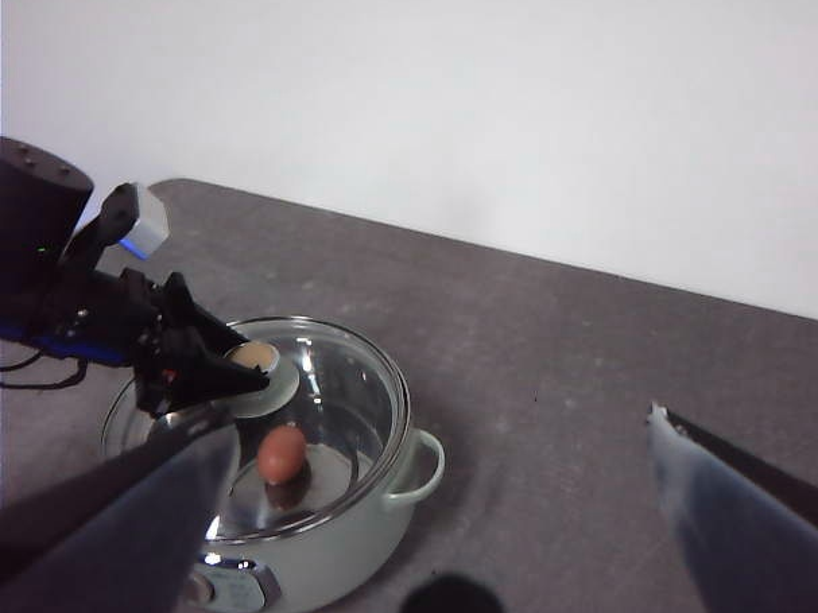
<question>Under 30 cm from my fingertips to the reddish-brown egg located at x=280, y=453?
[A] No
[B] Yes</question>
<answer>[A]</answer>
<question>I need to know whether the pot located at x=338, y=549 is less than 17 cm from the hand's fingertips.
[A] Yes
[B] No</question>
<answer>[B]</answer>
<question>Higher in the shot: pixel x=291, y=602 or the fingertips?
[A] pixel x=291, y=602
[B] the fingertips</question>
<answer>[B]</answer>
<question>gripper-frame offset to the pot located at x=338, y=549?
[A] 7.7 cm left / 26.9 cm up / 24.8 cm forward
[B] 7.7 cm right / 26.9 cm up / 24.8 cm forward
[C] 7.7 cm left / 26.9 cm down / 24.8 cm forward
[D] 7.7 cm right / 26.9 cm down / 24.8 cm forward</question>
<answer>[C]</answer>
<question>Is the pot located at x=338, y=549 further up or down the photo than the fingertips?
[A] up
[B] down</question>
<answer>[B]</answer>
